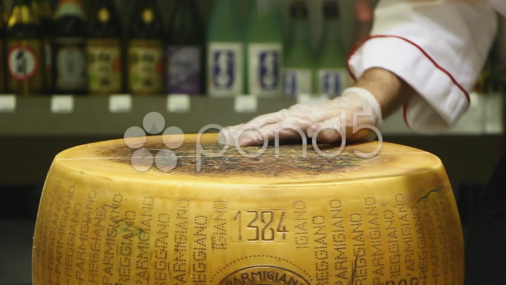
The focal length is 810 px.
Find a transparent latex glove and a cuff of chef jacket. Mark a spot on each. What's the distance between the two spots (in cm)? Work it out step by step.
Transparent latex glove: pixel (312, 122), depth ≈ 86.0 cm
Cuff of chef jacket: pixel (419, 76), depth ≈ 93.7 cm
Gap in the image plane ≈ 14.1 cm
Depth gap = 93.7 - 86.0 = 7.7 cm
Distance = √(gap in the image plane² + depth gap²) = √(14.1² + 7.7²) = 16.1 cm
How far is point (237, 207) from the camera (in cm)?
64.7
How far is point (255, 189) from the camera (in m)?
0.65
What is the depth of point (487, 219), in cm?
96.6
